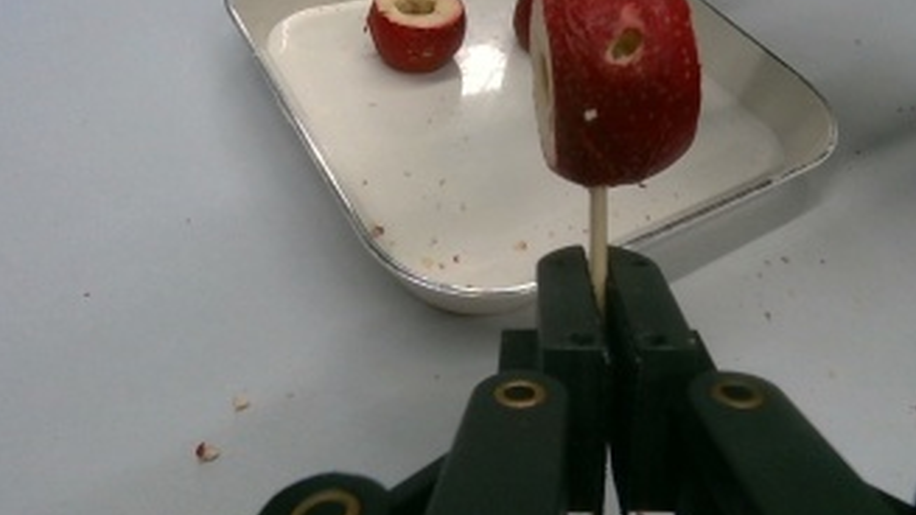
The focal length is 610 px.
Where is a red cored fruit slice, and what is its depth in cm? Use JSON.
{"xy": [415, 9], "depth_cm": 19.2}
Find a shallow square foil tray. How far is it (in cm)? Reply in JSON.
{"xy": [421, 141], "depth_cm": 17.5}
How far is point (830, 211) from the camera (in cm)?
18.7
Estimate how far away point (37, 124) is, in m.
0.16
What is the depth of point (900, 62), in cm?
25.2
